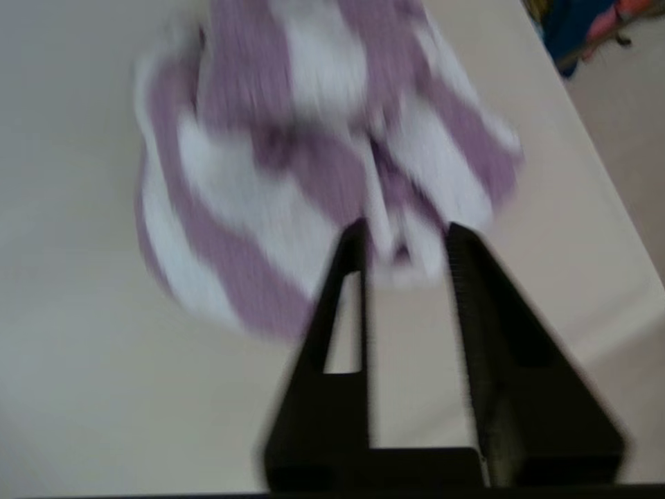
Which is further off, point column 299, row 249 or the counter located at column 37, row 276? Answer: counter located at column 37, row 276
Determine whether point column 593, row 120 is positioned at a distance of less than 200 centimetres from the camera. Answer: yep
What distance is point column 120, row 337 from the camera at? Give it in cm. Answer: 23.2
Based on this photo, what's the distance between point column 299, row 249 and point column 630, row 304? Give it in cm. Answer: 18.2
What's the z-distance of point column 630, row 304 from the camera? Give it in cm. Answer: 22.4
